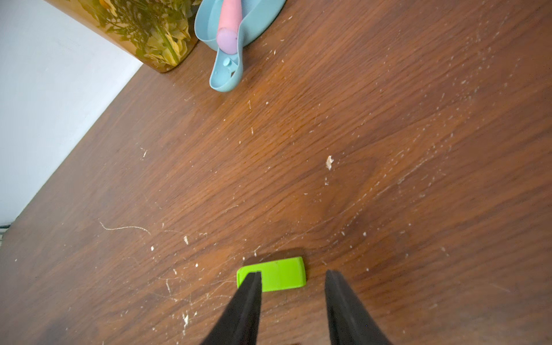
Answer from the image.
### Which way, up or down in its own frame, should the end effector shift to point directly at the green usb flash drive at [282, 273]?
Down.

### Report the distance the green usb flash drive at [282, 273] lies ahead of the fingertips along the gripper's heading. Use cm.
3.4 cm.

